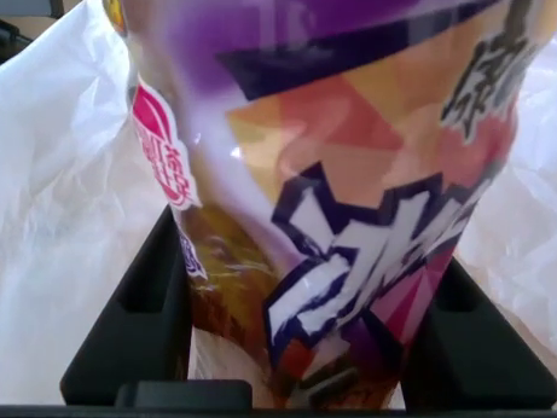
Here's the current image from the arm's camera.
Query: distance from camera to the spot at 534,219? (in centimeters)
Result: Its depth is about 12.9 centimeters.
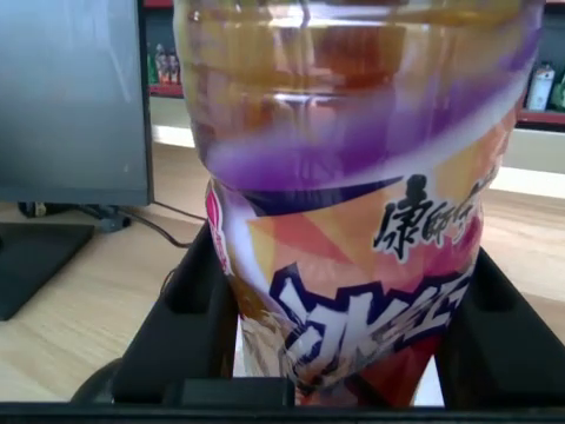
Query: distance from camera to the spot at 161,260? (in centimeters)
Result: Its depth is about 47.3 centimeters.
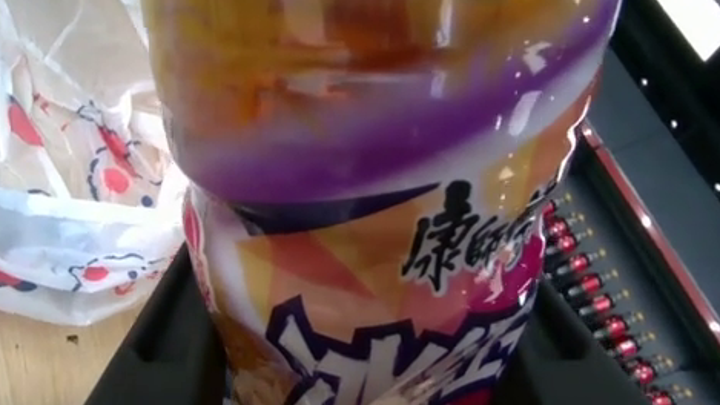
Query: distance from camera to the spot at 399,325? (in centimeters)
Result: Its depth is about 7.0 centimeters.
